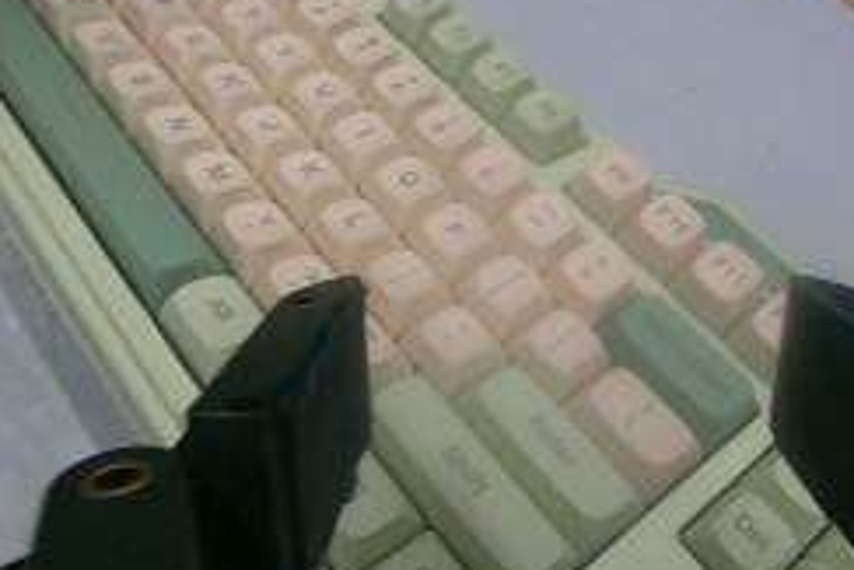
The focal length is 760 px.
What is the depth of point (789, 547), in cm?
14.7
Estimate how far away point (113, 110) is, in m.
0.187
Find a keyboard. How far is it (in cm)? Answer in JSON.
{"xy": [250, 124], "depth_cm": 18.8}
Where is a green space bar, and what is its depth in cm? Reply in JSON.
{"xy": [162, 253], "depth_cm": 16.0}
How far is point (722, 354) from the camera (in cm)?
17.0
